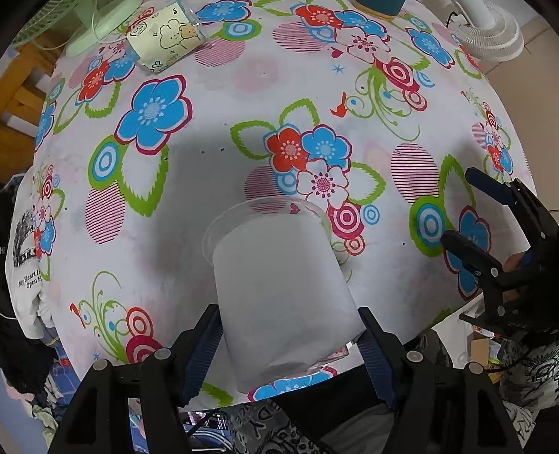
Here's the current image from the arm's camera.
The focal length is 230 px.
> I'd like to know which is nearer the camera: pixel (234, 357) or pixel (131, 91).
pixel (234, 357)
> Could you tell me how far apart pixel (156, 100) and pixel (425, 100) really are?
27.5cm
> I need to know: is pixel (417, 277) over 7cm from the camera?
yes
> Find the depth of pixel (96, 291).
16.3cm
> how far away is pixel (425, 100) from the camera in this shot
18.4cm
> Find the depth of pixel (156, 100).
17.9cm
